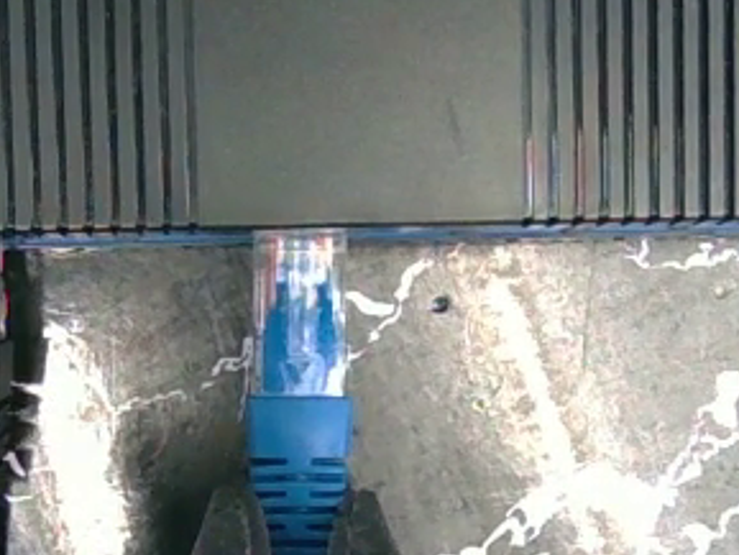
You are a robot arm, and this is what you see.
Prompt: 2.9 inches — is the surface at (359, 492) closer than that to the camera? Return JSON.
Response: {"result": false}

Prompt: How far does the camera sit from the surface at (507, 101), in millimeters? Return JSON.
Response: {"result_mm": 133}

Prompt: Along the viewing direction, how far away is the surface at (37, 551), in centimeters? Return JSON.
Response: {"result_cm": 15.1}

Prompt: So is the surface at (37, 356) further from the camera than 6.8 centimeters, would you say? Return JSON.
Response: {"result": true}

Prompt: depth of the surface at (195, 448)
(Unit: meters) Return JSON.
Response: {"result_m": 0.154}

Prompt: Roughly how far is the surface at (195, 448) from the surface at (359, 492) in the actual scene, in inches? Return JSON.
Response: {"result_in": 0.9}

